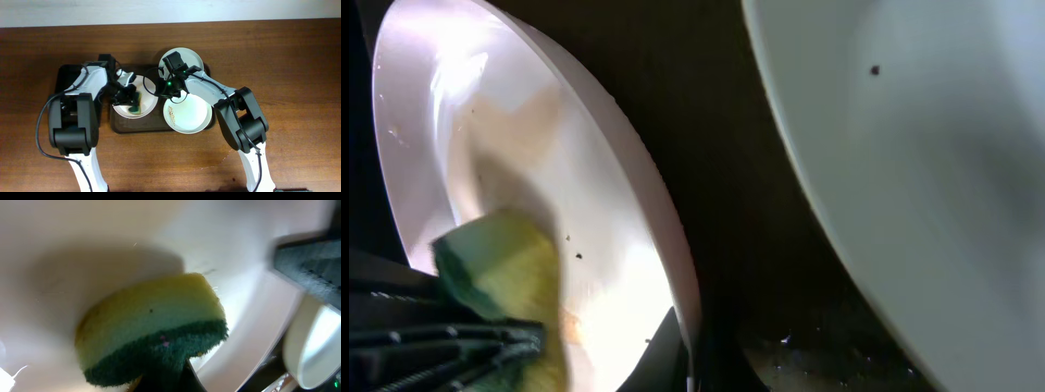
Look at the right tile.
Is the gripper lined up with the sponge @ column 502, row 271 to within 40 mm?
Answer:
No
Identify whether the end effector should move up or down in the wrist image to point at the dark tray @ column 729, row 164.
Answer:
Up
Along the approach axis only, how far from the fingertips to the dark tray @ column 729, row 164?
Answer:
Roughly 12 mm
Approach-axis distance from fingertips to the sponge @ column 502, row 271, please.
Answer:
Roughly 35 mm
